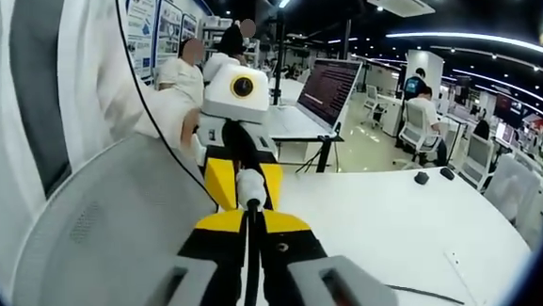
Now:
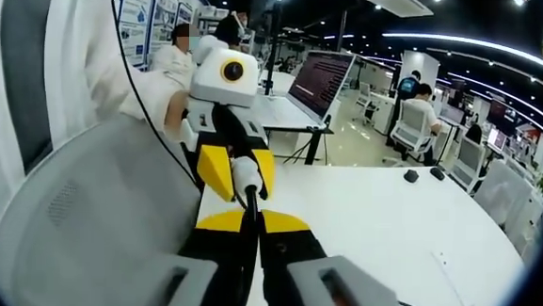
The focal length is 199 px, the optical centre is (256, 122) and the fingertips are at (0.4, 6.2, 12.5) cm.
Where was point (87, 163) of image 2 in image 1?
[106, 183]
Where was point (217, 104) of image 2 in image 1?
[229, 120]
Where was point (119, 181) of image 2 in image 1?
[137, 199]
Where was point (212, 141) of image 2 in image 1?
[219, 155]
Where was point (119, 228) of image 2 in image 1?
[138, 244]
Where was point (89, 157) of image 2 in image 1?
[107, 178]
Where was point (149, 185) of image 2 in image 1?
[166, 201]
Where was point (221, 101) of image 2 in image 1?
[232, 117]
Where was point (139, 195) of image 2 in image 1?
[156, 212]
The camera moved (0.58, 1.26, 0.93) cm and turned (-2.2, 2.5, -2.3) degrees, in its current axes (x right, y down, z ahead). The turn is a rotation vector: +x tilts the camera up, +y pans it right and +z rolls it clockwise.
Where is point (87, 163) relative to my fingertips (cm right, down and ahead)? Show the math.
Match in image 1: (106, 183)
Lens distortion: too large to triangulate
Depth ≈ 17.6 cm
Right of the camera ≈ -20.8 cm
Down from the camera ≈ 5.0 cm
From the fingertips = (right, down, depth) - fingertips = (-20.8, 5.0, 17.6) - (0.4, 6.2, 12.5) = (-21.2, -1.2, 5.1) cm
Between the fingers? no
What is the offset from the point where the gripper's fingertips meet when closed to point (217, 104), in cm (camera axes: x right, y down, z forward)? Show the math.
Match in image 1: (229, 120)
Lens distortion: too large to triangulate
Depth ≈ 21.3 cm
Right of the camera ≈ -4.2 cm
Down from the camera ≈ -2.1 cm
From the fingertips = (right, down, depth) - fingertips = (-4.2, -2.1, 21.3) - (0.4, 6.2, 12.5) = (-4.6, -8.3, 8.8) cm
Between the fingers? no
